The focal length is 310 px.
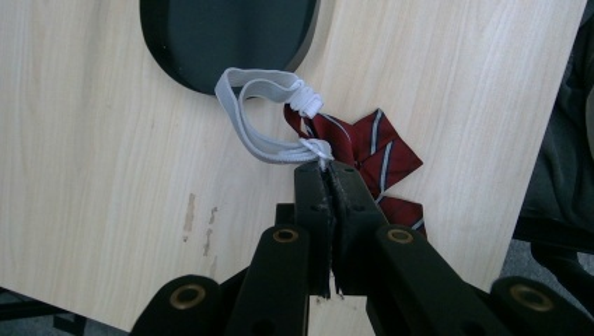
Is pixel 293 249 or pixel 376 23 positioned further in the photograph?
pixel 376 23

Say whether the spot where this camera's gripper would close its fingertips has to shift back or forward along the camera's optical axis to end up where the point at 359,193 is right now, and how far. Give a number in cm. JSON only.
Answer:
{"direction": "back", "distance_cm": 2.6}

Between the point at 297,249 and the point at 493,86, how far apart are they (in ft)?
0.844

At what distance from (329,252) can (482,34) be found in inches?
10.06

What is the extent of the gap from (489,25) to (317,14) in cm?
14.1

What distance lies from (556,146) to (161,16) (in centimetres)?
42.3

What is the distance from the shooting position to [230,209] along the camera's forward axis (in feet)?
0.968

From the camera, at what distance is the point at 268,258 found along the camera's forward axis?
65 mm

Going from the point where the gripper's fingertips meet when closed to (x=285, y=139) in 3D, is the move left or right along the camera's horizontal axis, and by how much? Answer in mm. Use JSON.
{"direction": "left", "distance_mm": 21}

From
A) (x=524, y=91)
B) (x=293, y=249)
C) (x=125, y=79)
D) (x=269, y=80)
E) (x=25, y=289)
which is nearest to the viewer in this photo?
(x=293, y=249)

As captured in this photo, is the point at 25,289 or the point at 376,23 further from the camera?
the point at 25,289

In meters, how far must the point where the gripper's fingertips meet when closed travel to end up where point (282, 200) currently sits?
0.175

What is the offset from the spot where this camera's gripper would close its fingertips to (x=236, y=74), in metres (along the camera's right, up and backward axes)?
(-0.043, 0.058, -0.052)

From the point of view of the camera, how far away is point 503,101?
0.248 metres

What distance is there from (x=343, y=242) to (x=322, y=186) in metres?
0.022

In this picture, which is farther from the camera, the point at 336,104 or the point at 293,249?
the point at 336,104

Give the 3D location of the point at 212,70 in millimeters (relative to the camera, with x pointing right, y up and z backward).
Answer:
(-79, 91, -283)

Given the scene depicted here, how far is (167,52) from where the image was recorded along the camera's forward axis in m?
0.285

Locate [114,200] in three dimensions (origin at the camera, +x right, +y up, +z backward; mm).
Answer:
(-191, -34, -315)

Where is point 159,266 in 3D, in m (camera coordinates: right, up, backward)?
(-0.143, -0.102, -0.313)

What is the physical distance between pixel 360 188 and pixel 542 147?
0.338 m

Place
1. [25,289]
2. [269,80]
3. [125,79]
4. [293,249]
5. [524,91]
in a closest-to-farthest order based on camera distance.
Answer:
[293,249]
[269,80]
[524,91]
[125,79]
[25,289]

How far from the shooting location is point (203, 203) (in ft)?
0.981

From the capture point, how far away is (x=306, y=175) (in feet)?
0.347

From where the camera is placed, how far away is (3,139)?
0.331m

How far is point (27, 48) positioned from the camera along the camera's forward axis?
31.6cm

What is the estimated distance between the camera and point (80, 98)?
31.1 centimetres
